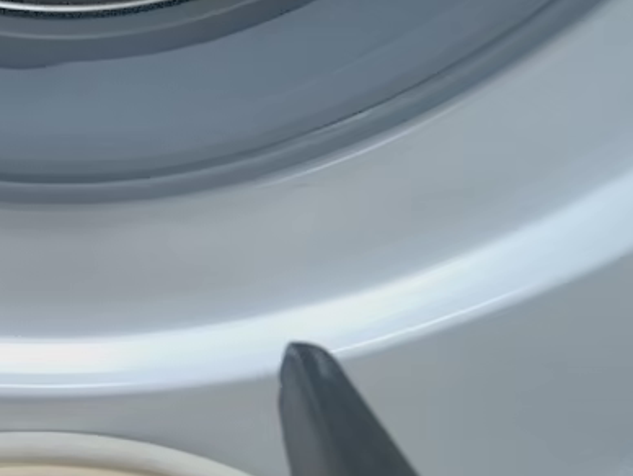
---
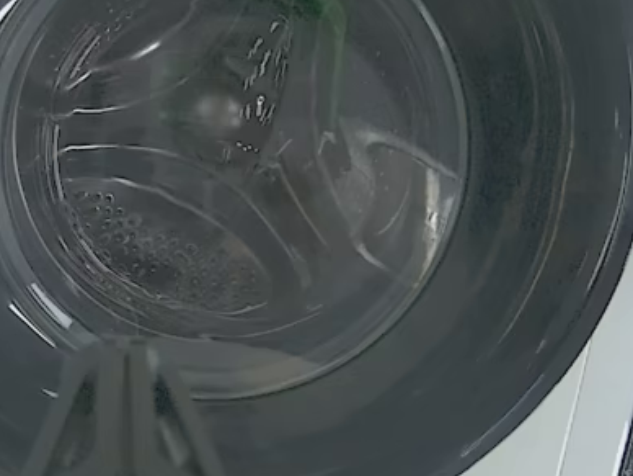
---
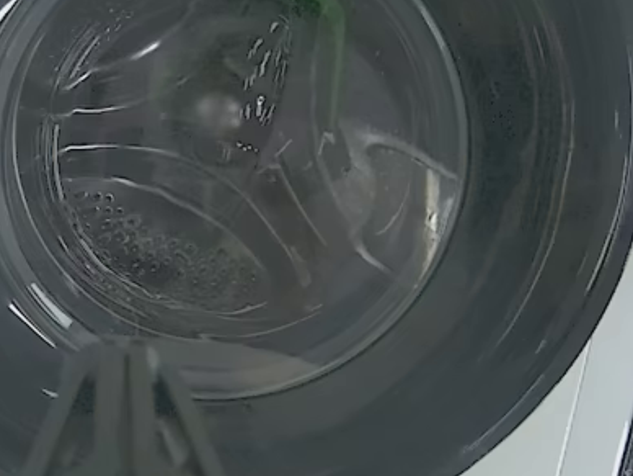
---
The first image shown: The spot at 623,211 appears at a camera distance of 0.27 meters.
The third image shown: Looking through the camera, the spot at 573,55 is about 0.46 meters away.
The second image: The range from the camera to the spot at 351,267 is 0.52 meters.
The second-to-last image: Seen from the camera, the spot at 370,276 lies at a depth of 0.52 meters.
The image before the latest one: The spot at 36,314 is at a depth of 0.51 meters.
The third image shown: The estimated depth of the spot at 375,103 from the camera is 0.50 meters.
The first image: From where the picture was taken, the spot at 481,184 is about 0.26 meters away.
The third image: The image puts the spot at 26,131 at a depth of 0.49 meters.
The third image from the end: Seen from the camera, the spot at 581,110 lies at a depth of 0.25 meters.
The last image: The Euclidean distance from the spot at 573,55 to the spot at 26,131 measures 0.32 meters.
